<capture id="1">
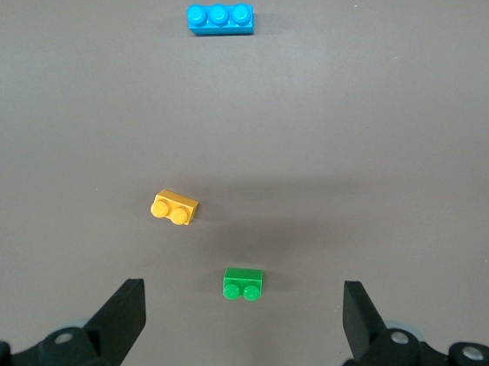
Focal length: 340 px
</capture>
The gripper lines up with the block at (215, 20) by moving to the left.
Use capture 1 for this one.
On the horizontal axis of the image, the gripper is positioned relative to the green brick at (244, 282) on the right.
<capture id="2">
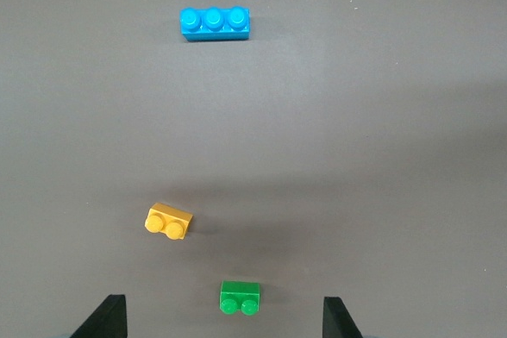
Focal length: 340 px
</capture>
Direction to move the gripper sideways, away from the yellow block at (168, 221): right.
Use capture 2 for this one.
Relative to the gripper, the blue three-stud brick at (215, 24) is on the left.
